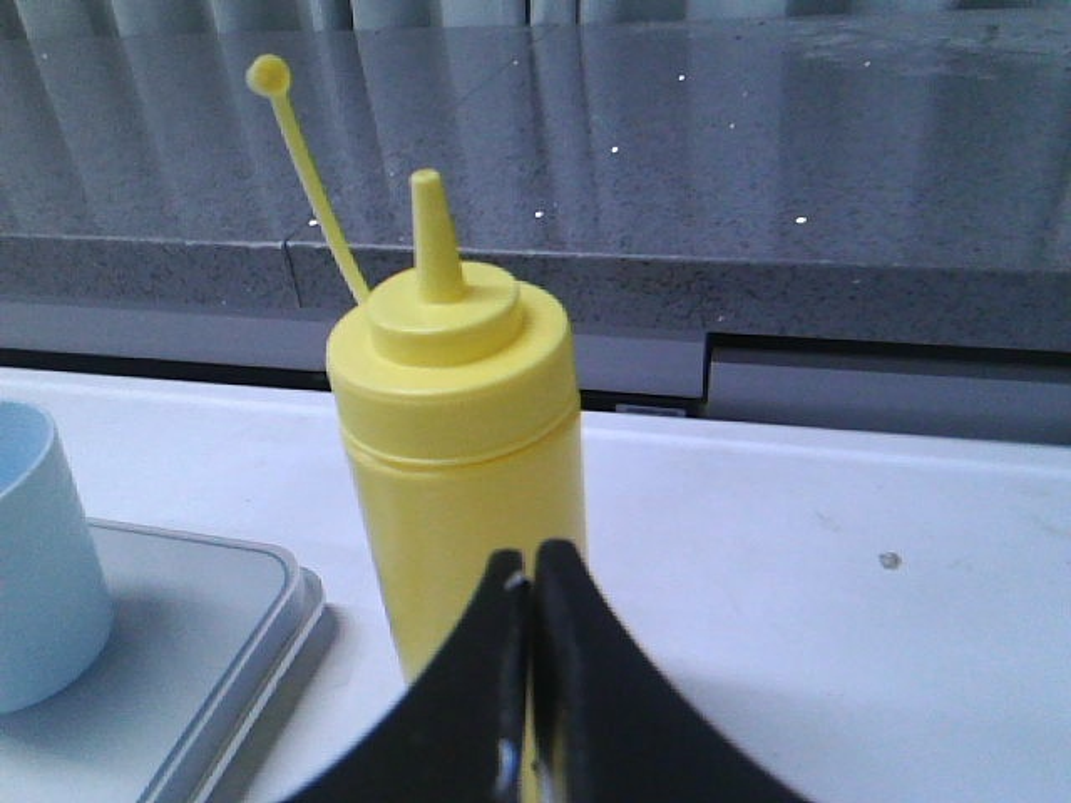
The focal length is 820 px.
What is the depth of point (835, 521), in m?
0.370
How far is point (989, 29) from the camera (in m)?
0.761
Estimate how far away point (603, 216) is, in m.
0.446
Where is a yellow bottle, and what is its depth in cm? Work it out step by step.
Pixel: (452, 372)
Edges: (344, 443), (577, 385)
Apparent size = √((577 - 344)² + (443 - 385)²) = 240 px
Real size ≈ 5.8 cm
Depth = focal length × real size / apparent size = 820 × 5.8 / 240 = 19.8 cm
